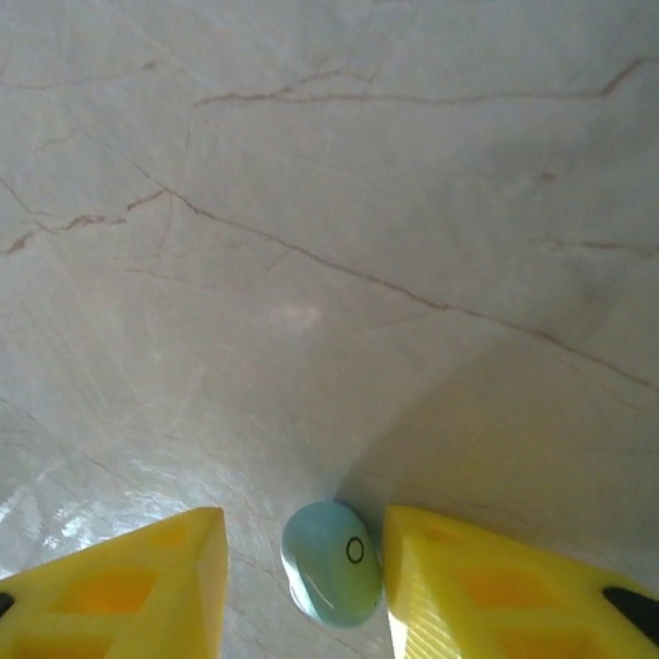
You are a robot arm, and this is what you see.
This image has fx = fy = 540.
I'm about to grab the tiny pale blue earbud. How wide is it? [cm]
Something like 1.5 cm.

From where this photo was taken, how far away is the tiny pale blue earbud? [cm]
Roughly 8.7 cm.

